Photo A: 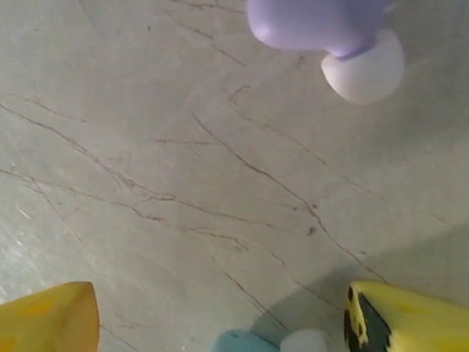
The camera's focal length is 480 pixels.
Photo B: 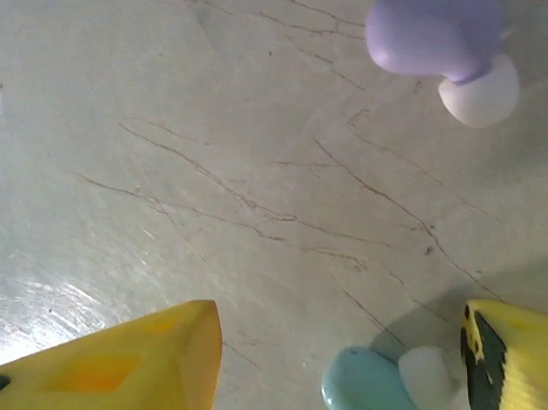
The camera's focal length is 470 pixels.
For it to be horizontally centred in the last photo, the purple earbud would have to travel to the left.
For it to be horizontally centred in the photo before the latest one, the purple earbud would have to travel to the left.
